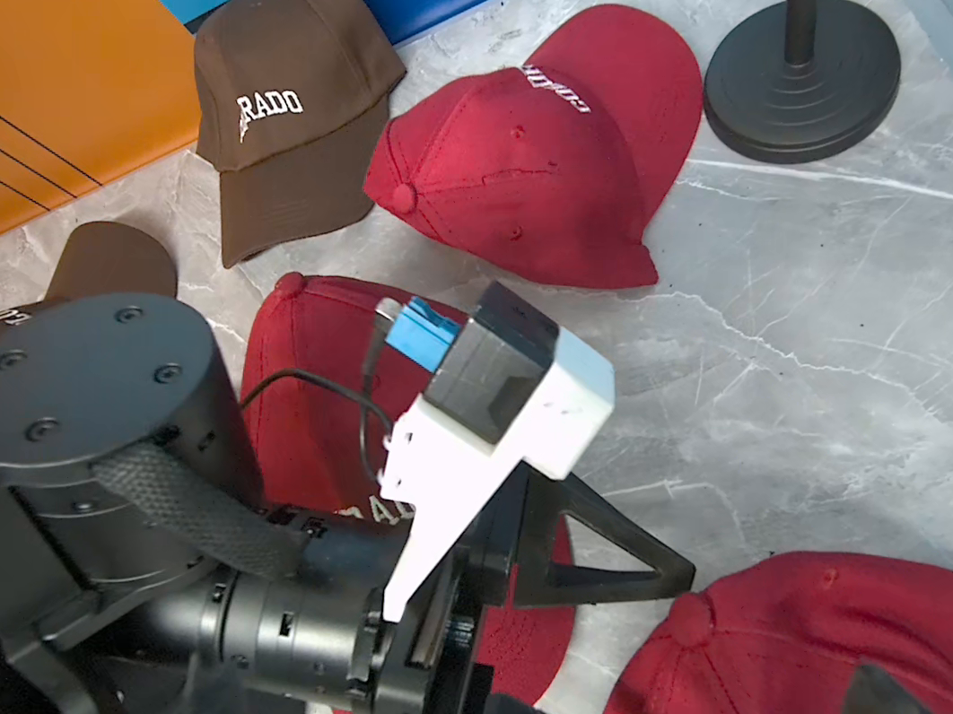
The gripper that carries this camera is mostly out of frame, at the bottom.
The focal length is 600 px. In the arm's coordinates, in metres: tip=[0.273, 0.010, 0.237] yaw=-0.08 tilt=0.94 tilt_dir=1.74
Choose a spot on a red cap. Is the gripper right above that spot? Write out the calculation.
Red cap: at (533, 163)
Spot straight below the gripper: (694, 670)
Offset right in the image ≈ -0.053 m
Offset up in the image ≈ 0.228 m
Image right, in the arm's axes = (cos(yaw), sin(yaw)) = (cos(-0.08), sin(-0.08)) = (0.997, -0.080)
Image up, in the arm's axes = (-sin(yaw), cos(yaw)) = (0.080, 0.997)
Move = offset right × image right + offset up × image up = -0.053 × (0.997, -0.080) + 0.228 × (0.080, 0.997) = (-0.035, 0.232) m
Goal = tip + move = (0.273, 0.010) + (-0.035, 0.232) = (0.238, 0.242) m
Length of the move = √((-0.035)² + 0.232²) = 0.235 m
Lined up (within 0.02 m)? 0.235 ≥ 0.02, so no
